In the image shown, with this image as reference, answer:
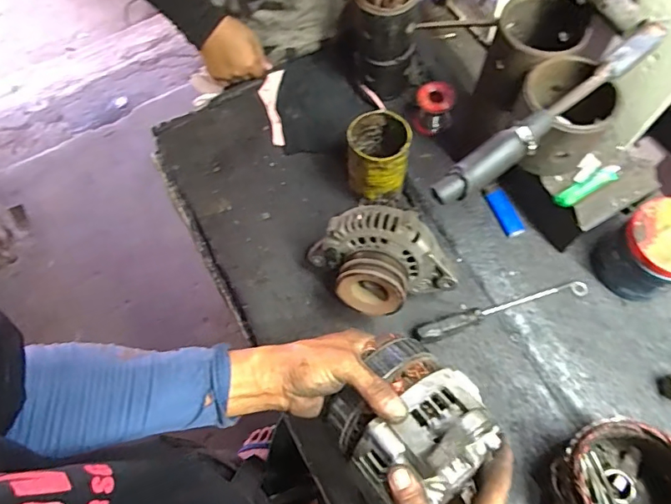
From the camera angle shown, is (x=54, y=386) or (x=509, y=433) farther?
(x=509, y=433)

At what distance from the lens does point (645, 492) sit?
491 mm

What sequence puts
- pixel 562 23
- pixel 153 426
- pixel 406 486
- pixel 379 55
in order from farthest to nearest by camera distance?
pixel 379 55 → pixel 562 23 → pixel 153 426 → pixel 406 486

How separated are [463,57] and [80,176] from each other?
152.3 centimetres

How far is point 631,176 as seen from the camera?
0.56 meters

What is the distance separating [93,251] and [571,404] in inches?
63.76

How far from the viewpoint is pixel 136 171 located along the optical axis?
69.80 inches

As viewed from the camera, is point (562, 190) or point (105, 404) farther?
point (562, 190)

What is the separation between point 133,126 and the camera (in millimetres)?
1839

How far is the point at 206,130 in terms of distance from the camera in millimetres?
742

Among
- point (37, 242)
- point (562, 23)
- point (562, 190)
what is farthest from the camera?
point (37, 242)

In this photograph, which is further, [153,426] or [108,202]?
[108,202]

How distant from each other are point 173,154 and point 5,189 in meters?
1.42

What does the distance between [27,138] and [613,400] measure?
252.9cm

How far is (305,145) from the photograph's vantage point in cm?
72.9

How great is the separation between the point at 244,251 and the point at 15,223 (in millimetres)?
1483

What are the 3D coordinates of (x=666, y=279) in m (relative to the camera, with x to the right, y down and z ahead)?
(0.369, 0.031, 0.534)

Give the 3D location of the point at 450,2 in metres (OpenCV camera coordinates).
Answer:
(0.190, -0.414, 0.794)

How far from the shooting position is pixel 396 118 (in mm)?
611

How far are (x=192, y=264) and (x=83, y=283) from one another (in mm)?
389

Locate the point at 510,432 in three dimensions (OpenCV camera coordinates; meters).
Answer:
(0.202, 0.209, 0.555)

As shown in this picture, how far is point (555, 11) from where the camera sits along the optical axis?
501 mm

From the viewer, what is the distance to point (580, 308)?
1.990 feet
